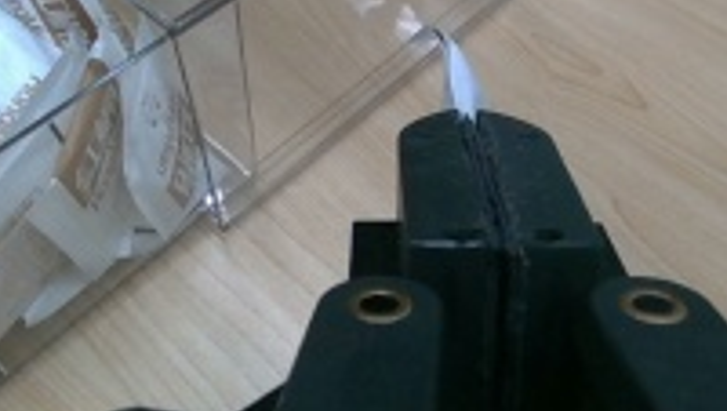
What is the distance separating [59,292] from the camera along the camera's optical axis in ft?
0.86

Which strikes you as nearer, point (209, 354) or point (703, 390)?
point (703, 390)

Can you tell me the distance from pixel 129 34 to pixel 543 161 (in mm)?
204

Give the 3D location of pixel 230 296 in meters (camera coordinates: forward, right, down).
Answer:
(0.287, -0.046, 0.031)

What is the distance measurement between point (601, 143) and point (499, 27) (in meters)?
0.07

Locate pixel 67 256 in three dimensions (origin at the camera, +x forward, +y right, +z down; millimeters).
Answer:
(255, -92, 15)

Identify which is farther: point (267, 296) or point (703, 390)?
point (267, 296)

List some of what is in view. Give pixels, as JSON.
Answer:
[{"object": "thin white sachet", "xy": [459, 78]}]

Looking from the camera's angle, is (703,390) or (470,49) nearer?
(703,390)

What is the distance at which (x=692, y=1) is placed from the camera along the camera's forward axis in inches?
14.50

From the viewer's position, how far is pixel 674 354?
65 millimetres

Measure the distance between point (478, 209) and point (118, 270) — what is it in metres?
0.21

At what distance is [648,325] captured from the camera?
0.07m

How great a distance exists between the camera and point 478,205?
89mm

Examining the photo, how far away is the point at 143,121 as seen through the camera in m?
0.26

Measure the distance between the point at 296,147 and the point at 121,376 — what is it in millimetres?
105

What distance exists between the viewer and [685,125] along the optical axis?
1.082ft

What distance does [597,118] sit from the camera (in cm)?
33.0
